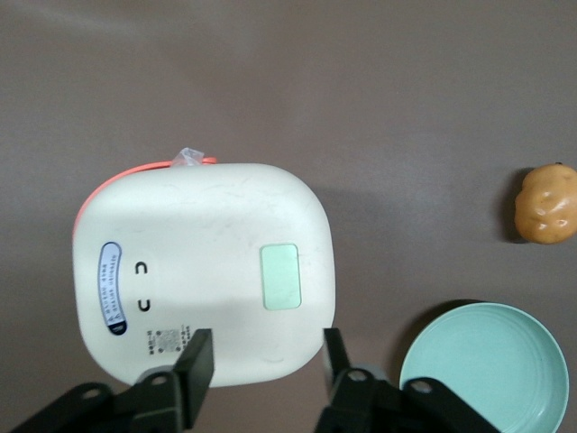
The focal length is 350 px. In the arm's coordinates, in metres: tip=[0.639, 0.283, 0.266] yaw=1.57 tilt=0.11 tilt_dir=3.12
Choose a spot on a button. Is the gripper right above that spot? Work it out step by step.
Button: pixel (279, 276)
Where the gripper would land: (278, 293)
Error right in the image ≈ 0.001 m
Error up in the image ≈ 0.012 m
Image right, in the arm's axes = (cos(yaw), sin(yaw)) = (cos(1.57), sin(1.57)) = (0.001, 1.000)
Image up, in the arm's axes = (-sin(yaw), cos(yaw)) = (-1.000, 0.001)
Move = error right · image right + error up · image up = 0.001 · (0.001, 1.000) + 0.012 · (-1.000, 0.001) = (-0.012, 0.001) m
Target = tip + move = (0.639, 0.283) + (-0.012, 0.001) = (0.627, 0.284) m
Length of the move = √((-0.012)² + 0.001²) = 0.012 m
Lined up (within 0.02 m)? 0.012 < 0.02, so yes
